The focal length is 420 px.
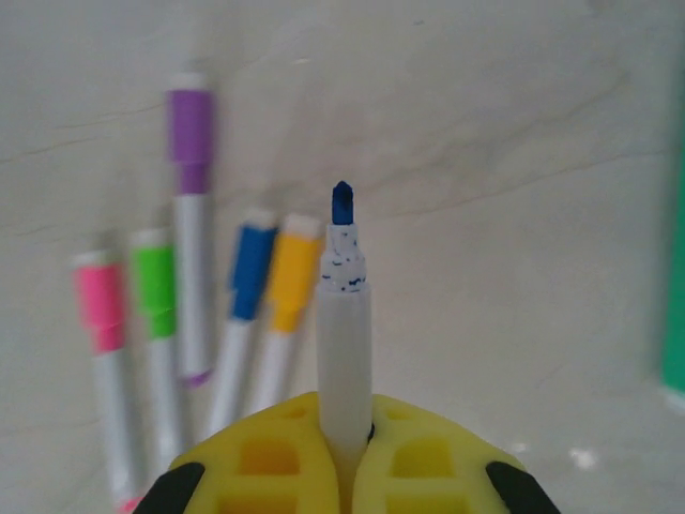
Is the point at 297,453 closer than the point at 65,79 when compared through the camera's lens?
Yes

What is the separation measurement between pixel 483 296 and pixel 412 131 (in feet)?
0.189

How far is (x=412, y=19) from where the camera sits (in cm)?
12.8

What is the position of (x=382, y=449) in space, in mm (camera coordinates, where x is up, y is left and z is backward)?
(-31, -7, -67)

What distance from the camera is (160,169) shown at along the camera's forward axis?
15.7 cm

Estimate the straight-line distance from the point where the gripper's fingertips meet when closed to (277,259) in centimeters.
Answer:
6.2

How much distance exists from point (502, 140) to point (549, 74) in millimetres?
22

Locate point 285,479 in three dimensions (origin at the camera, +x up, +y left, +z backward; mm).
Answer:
(-31, 7, -59)

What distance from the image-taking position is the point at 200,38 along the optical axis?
0.146 meters

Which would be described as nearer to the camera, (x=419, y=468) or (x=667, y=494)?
(x=419, y=468)

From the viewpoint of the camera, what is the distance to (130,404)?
0.179m

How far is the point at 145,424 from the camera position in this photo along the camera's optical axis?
0.179 metres

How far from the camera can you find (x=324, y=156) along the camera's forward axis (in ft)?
0.465

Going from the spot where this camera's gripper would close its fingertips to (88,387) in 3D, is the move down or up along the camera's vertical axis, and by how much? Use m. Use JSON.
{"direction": "down", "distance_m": 0.021}

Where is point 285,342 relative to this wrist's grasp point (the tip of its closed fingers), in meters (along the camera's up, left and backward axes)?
(0.006, 0.020, -0.054)

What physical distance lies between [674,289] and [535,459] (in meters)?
0.069

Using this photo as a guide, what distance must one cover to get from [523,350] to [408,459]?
8.2cm

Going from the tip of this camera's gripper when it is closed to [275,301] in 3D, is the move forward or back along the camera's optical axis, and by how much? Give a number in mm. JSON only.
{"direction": "forward", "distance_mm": 50}

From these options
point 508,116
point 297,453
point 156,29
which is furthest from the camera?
point 156,29

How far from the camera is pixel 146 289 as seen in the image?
0.154 m

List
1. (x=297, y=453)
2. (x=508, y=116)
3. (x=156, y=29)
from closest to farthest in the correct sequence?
(x=297, y=453) → (x=508, y=116) → (x=156, y=29)

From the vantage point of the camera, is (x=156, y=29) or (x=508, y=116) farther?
(x=156, y=29)

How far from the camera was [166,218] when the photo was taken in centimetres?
16.0

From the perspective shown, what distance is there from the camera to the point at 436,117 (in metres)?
0.131

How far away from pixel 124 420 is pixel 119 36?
0.154 meters

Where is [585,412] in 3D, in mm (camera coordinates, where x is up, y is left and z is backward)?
(-50, -80, -134)

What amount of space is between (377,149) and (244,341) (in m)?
0.082
